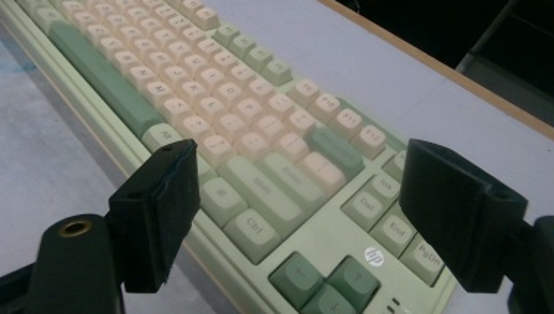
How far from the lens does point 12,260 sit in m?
0.138

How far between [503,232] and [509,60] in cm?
166.6

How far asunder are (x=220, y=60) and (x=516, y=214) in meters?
0.201

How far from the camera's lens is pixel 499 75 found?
4.621ft

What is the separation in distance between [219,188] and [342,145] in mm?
81

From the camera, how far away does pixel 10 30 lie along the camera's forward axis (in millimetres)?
231

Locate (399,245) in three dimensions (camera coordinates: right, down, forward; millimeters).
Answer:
(62, 45, 162)

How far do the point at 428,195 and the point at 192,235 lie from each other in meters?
0.106

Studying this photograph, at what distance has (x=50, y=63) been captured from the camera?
202 mm

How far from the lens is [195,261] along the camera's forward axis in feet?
0.522

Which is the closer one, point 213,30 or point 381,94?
point 213,30

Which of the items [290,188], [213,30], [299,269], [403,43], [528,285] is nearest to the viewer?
[528,285]

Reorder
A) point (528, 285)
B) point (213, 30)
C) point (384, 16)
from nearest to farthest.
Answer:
point (528, 285)
point (213, 30)
point (384, 16)

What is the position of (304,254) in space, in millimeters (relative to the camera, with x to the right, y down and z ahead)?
(13, 46, 152)

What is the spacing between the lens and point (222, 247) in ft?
0.477

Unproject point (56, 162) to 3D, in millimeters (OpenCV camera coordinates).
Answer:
(-123, 3, 176)

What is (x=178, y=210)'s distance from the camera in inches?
3.21

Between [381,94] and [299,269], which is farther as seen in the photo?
[381,94]

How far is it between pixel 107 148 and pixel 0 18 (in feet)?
0.522

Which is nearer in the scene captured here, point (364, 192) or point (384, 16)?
point (364, 192)

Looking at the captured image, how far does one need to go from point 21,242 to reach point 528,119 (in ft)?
1.727

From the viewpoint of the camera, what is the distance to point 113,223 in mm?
67

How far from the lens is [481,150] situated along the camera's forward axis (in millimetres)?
303
